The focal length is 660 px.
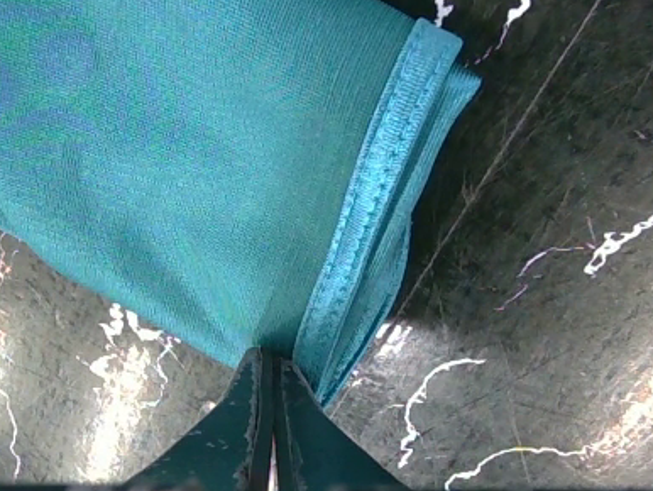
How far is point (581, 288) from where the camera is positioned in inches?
5.53

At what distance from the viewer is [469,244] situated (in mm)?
143

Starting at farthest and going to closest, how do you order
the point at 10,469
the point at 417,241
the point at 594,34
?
the point at 10,469, the point at 417,241, the point at 594,34

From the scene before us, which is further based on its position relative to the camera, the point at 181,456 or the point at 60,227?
the point at 60,227

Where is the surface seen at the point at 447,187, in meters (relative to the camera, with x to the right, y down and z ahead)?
(0.025, -0.012, 0.140)

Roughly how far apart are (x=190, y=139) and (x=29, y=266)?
8.0 cm

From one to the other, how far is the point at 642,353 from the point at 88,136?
0.124 meters

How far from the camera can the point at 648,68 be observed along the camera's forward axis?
0.122m

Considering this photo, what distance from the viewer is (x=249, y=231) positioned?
13.3 centimetres

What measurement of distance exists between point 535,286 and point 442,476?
59 mm

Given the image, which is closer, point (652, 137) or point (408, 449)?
point (652, 137)

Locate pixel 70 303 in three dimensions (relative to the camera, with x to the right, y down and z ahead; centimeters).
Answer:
(-7.2, 1.6, 18.1)

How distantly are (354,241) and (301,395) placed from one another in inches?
1.15

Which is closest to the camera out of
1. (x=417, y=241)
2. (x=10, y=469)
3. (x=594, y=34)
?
(x=594, y=34)

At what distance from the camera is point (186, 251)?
0.140m

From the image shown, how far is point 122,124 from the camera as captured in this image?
132 mm

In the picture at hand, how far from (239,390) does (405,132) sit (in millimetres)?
54

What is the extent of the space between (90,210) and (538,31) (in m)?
0.095

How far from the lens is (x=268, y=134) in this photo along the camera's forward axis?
0.406ft

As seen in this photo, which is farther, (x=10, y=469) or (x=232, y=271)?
(x=10, y=469)

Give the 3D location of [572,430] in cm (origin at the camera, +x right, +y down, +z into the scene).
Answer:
(5.7, 4.3, 15.4)

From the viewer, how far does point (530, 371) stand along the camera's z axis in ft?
0.495

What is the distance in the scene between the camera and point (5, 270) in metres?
0.183
